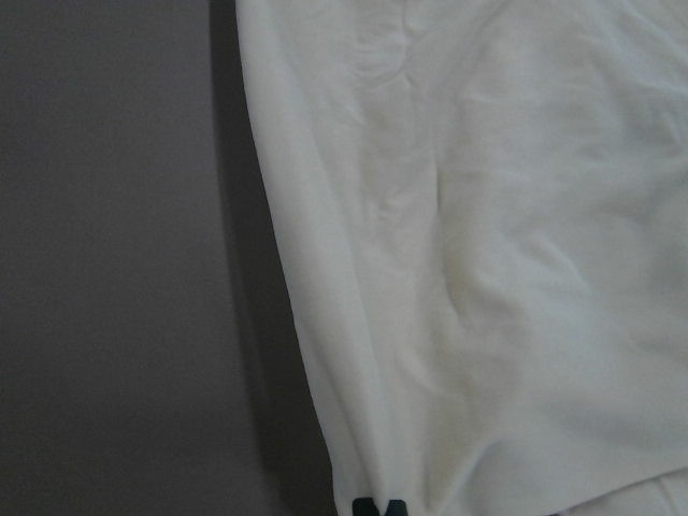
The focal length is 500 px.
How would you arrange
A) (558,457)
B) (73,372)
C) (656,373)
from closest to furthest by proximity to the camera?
(73,372)
(558,457)
(656,373)

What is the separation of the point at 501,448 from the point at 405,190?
0.335 ft

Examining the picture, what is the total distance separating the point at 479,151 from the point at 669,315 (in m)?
0.122

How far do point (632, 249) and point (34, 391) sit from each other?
9.80 inches

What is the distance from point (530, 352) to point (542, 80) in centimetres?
12.7

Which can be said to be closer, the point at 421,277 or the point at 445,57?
the point at 421,277

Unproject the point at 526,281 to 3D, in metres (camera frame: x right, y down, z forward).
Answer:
(0.073, 0.008, 0.200)

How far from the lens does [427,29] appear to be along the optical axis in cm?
22.0

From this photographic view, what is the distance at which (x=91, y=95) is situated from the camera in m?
0.177

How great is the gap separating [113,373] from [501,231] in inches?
6.02

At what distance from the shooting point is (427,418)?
0.179m

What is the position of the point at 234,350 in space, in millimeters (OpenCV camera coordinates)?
(-39, 32, 176)

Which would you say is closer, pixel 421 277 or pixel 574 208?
pixel 421 277

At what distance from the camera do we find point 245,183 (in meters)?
0.187

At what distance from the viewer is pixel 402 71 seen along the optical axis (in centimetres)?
21.2

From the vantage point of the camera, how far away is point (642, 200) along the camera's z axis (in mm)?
240

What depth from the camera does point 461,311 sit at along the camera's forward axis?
192mm

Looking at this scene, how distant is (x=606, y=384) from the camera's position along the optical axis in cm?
19.9

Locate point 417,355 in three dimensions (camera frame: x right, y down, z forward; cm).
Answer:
(2.7, 3.5, 18.5)

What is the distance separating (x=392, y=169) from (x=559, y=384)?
10.5 cm

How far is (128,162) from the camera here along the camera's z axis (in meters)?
0.177

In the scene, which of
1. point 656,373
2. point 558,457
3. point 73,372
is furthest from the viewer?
point 656,373

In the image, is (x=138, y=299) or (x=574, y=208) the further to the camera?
(x=574, y=208)
